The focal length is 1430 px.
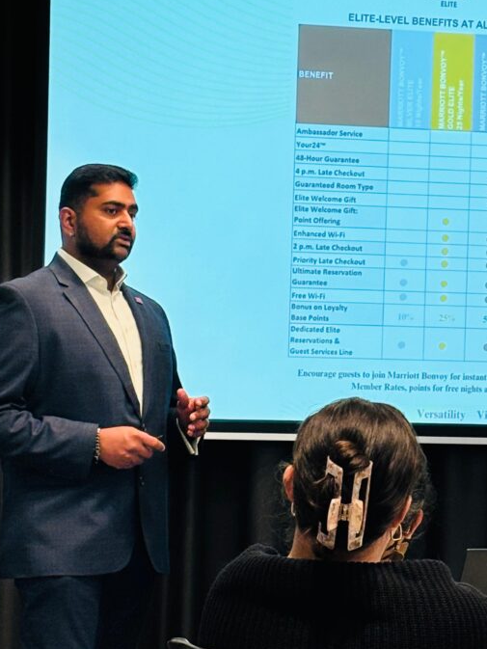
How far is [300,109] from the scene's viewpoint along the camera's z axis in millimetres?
4485

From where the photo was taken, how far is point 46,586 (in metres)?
3.61

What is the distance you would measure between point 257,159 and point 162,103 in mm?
343

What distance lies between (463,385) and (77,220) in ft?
4.71

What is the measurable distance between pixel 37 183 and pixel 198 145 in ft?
1.69

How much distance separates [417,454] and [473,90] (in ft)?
8.34

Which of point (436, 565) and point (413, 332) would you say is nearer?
point (436, 565)

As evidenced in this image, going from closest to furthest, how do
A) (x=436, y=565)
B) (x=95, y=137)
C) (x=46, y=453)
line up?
1. (x=436, y=565)
2. (x=46, y=453)
3. (x=95, y=137)

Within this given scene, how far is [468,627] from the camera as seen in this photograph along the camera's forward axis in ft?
6.59

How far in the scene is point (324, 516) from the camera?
2.13 metres

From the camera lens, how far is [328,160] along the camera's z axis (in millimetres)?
4490

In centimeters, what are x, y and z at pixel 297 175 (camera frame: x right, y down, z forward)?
(17, -47, 447)

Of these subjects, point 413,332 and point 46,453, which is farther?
point 413,332

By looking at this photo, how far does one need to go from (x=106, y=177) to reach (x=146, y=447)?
2.50 ft

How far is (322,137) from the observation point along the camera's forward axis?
14.7 feet

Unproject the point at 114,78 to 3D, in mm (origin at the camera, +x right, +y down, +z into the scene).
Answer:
(-397, -756, 4382)

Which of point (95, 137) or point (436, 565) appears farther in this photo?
point (95, 137)

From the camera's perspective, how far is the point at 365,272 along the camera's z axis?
14.8 ft

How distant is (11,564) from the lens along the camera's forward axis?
11.9 feet

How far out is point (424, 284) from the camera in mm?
4536

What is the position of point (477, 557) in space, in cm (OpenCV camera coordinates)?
(47, 47, 284)

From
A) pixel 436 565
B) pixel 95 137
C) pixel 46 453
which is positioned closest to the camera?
pixel 436 565

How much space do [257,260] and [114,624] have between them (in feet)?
4.15
